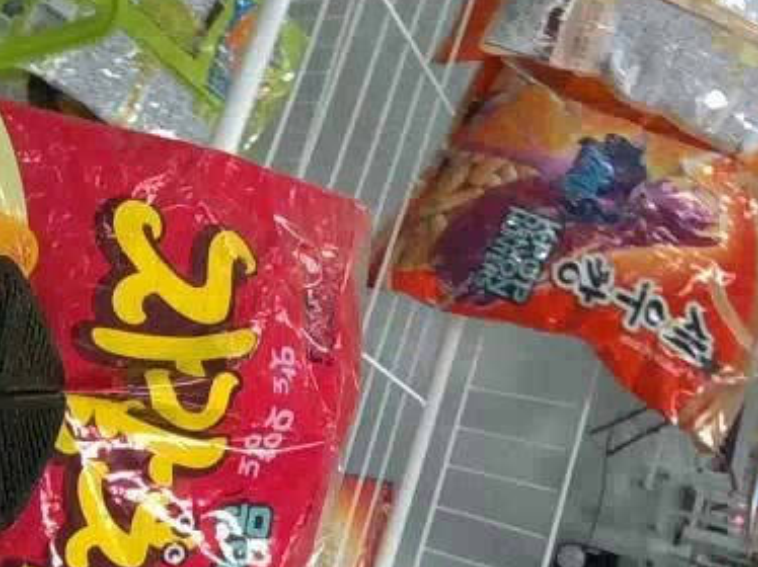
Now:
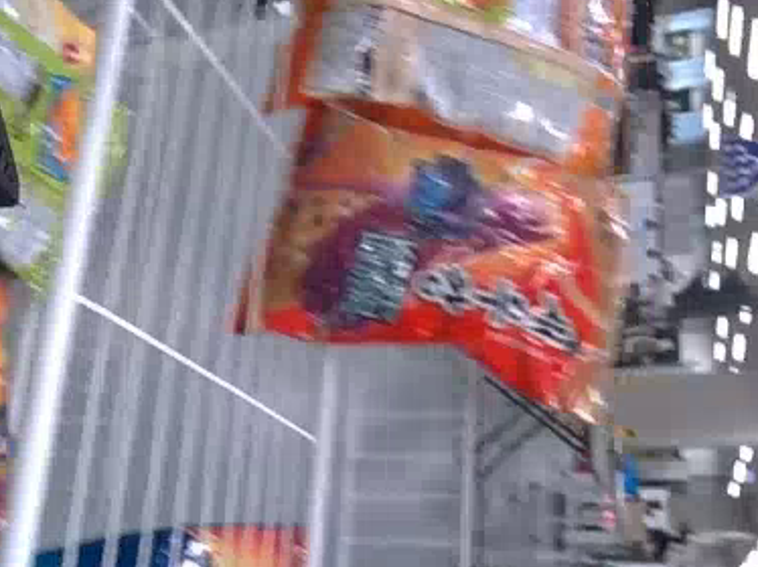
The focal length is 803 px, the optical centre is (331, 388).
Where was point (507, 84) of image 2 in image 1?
[705, 66]
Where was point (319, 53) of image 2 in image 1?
[504, 7]
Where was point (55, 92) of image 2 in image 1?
[237, 13]
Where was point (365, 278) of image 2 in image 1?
[503, 254]
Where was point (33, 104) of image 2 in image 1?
[211, 22]
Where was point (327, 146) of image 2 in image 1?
[494, 108]
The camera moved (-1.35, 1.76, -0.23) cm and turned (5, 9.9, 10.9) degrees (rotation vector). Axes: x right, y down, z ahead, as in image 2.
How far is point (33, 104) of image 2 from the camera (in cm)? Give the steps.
Match in image 1: (211, 22)
Lens distortion: small
Corrected for the turn = (211, 22) rotated by (-5, -9.9, -10.9) degrees = (9, 130)
Shift in y = 130 - 104 = 26 px
Pixels from centre = 130 - 388 = -258 px
Depth = (focal length · move down - pixels from centre · move ahead) / shift = (803 · 1.76 - (-258) · (-0.23)) / 26 = (1413.28 - 59.34) / 26 = 1353.94 / 26 = 52.1 cm
